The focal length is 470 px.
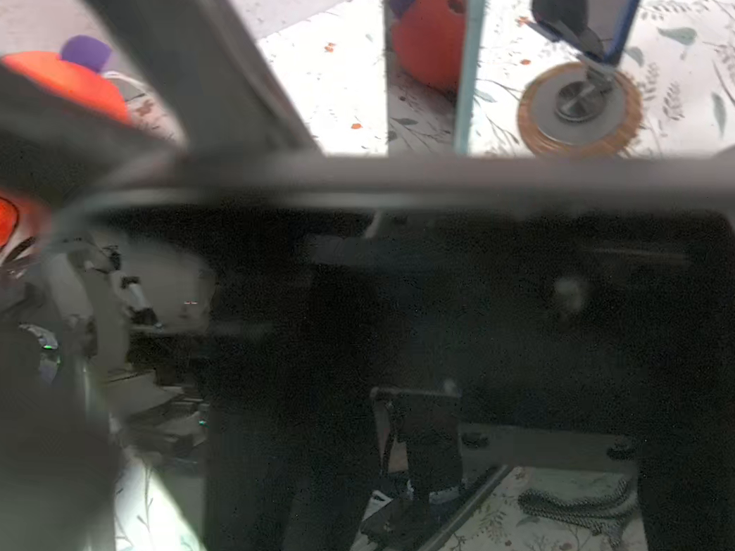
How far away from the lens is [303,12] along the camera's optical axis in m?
0.568

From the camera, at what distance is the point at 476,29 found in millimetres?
161

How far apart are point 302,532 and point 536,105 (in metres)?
0.341

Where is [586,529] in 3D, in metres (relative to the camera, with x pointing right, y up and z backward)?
(0.114, -0.126, -0.226)

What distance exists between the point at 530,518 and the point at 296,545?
20.9 cm

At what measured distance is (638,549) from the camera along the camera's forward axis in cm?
21.3

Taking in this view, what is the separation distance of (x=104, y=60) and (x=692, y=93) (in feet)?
1.525

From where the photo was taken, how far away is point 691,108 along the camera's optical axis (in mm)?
301

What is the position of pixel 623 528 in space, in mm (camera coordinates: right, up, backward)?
(132, -124, -219)

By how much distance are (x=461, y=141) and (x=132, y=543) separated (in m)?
0.301

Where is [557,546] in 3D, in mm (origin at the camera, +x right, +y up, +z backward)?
(99, -134, -230)

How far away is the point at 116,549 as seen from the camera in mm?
330

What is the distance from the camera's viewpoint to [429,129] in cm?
21.8

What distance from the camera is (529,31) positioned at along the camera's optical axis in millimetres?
390

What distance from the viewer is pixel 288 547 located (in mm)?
75

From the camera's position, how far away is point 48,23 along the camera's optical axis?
0.535 m
